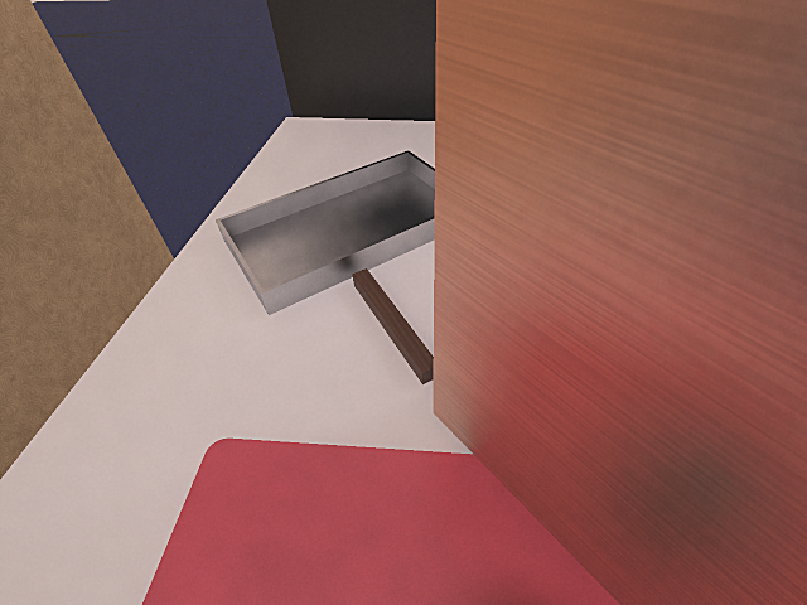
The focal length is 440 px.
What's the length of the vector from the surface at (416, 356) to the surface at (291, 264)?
around 0.13 meters

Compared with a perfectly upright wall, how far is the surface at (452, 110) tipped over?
around 0 deg

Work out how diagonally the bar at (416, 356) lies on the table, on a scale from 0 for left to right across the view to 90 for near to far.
around 61 deg

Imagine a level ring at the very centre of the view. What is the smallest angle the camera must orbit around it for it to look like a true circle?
around 44 deg

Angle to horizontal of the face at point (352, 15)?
around 90 deg

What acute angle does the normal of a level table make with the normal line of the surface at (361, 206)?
around 0 deg

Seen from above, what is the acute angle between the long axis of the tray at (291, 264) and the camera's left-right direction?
around 33 deg

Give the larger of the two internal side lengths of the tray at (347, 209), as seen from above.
around 0.17 meters

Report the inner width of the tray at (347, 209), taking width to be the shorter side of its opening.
around 0.09 meters

